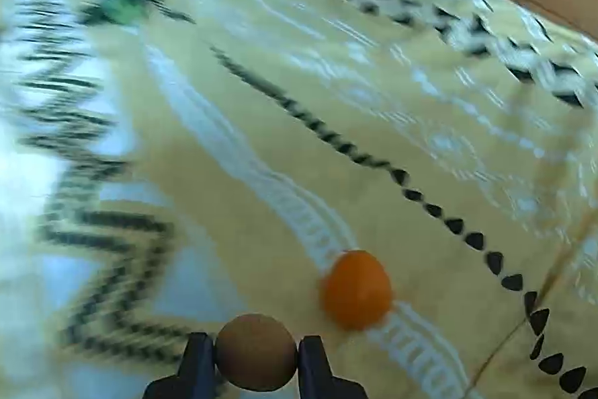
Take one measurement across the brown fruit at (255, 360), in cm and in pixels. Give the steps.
Physical size ~ 2.3 cm
Edge pixels: (255, 313), (255, 391)
Size in the image = 391 - 313 = 78 px
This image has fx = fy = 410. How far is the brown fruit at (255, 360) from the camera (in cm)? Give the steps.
Distance = focal length * physical size / size in the image = 410 * 2.3 / 78 = 12.1 cm
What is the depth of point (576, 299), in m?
0.21
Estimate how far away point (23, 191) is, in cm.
21.9
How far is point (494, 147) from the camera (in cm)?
33.5
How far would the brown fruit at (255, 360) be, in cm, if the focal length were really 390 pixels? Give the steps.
Distance = focal length * physical size / size in the image = 390 * 2.3 / 78 = 11.5 cm
